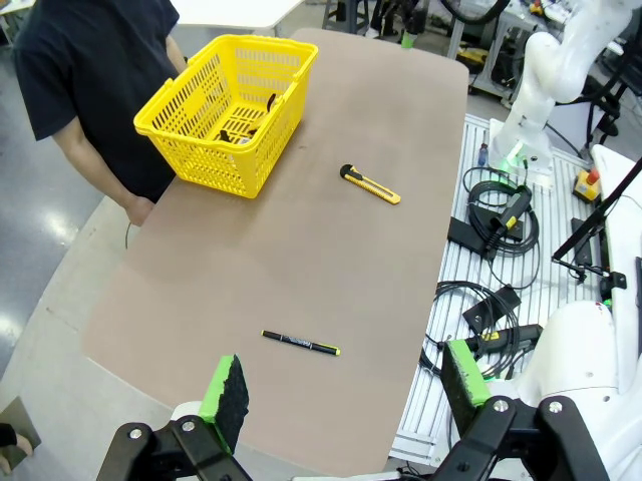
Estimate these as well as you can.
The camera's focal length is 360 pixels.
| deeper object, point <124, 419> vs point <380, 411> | point <124, 419> |
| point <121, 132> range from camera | 73.7 cm |
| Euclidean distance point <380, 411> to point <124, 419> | 128.7 cm |
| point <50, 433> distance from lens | 119.3 cm |
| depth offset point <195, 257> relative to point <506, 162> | -30.1 cm |
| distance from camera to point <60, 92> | 57.1 cm |
